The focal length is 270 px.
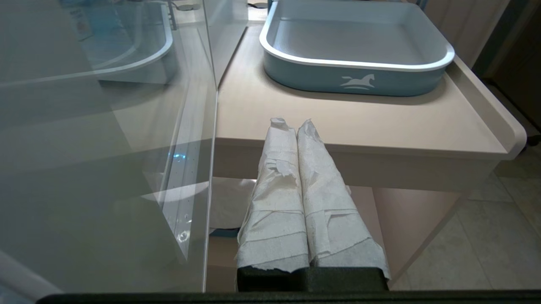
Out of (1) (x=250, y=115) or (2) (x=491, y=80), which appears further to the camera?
(2) (x=491, y=80)

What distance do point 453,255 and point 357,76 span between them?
115.2 cm

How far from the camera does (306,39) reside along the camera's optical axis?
0.639 m

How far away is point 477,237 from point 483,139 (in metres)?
1.137

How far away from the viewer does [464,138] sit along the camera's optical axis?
1.340ft

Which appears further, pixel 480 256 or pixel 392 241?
pixel 480 256

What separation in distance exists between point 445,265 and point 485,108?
1.009 m

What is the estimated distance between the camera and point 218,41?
0.457 m

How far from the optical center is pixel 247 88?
49.5 cm

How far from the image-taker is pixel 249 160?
430mm

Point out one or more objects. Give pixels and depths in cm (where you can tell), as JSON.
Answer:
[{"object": "blue-grey tray", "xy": [355, 42], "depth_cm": 62.8}, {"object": "glass pane", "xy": [106, 148]}]

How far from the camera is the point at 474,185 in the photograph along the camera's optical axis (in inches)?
17.91

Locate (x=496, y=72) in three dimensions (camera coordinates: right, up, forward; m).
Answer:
(1.761, 0.627, 2.128)

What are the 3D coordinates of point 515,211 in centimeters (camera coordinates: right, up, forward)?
(120.4, -29.1, 134.1)

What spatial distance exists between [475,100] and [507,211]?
49.77 inches

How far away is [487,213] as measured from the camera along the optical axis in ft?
4.383

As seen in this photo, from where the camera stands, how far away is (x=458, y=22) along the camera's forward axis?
3.023 feet

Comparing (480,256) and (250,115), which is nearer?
(250,115)
